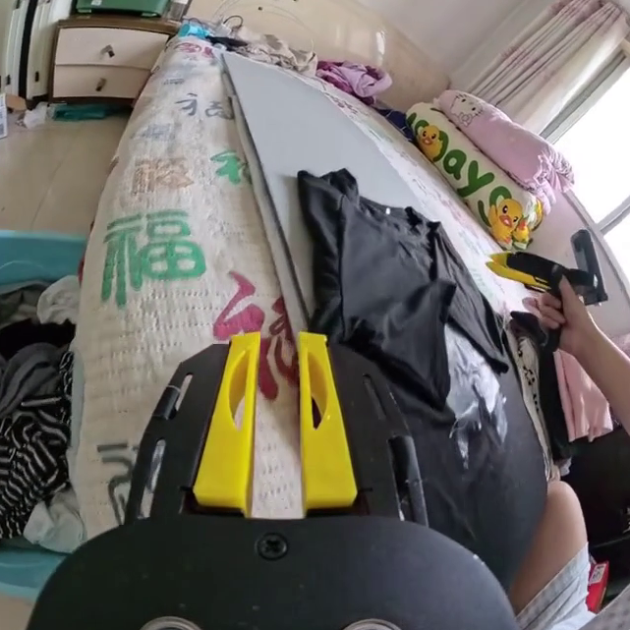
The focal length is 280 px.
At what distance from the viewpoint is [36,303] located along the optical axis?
32.6cm

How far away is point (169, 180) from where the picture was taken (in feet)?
0.848

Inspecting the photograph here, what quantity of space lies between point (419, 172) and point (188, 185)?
88.6 centimetres

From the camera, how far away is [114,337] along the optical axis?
0.163 metres

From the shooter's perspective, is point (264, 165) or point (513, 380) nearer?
point (264, 165)

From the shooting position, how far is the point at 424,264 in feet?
1.324

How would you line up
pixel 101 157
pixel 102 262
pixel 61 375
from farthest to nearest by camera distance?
pixel 101 157
pixel 61 375
pixel 102 262

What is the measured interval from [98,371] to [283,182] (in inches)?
11.51

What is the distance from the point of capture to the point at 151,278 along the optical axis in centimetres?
19.3

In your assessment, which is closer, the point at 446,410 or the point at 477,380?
the point at 446,410

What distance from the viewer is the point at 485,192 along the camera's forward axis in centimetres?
107.6

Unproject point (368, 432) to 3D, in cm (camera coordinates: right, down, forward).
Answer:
(1.6, 3.4, 7.6)

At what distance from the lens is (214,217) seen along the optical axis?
0.845ft

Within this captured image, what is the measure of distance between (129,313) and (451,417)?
1.059ft

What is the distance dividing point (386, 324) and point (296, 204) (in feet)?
0.558

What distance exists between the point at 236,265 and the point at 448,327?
0.283 m

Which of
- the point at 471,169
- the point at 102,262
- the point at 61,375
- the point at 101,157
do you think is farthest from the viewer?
the point at 471,169

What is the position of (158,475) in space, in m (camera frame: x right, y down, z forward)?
(-0.040, 0.042, 0.057)

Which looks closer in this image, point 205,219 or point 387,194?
point 205,219

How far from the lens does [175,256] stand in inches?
8.37

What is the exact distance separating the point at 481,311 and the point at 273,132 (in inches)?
18.55

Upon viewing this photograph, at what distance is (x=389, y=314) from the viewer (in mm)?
282

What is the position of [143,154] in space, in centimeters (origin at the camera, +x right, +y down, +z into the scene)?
(-20.7, -20.7, 27.1)
